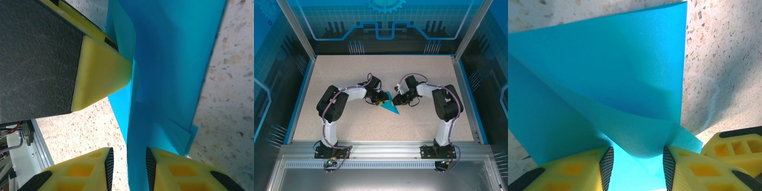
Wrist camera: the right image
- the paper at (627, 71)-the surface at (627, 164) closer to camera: the paper at (627, 71)
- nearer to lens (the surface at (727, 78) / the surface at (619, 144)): the surface at (619, 144)
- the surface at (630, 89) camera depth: 82 mm
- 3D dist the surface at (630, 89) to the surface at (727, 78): 120 mm
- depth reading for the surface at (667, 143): 123 mm
